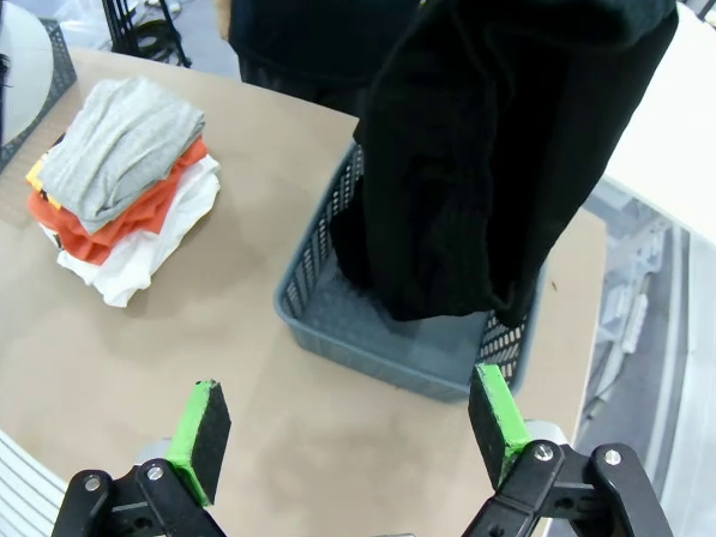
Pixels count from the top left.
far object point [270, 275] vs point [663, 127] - Point [663, 127].
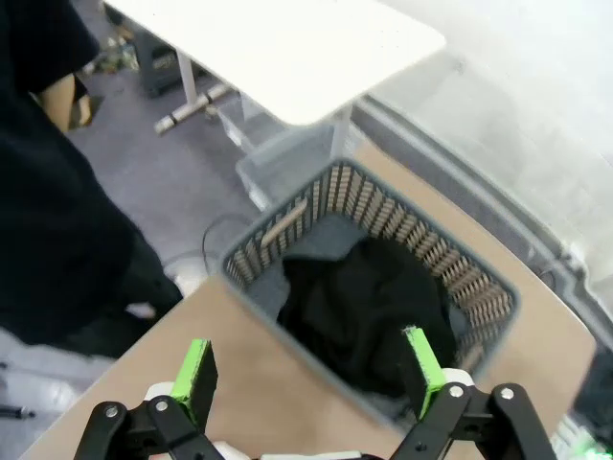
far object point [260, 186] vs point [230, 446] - Point [260, 186].
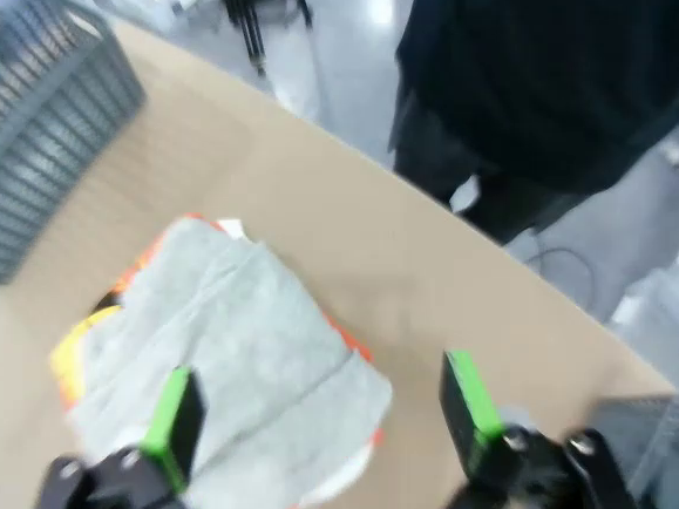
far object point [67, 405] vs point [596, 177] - Point [596, 177].
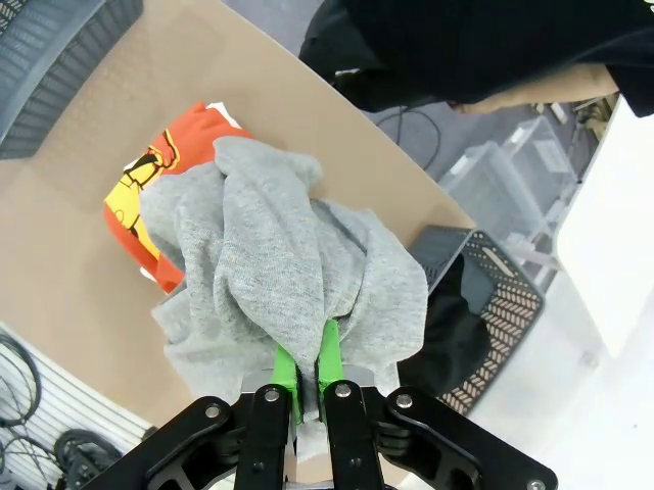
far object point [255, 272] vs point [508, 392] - Point [508, 392].
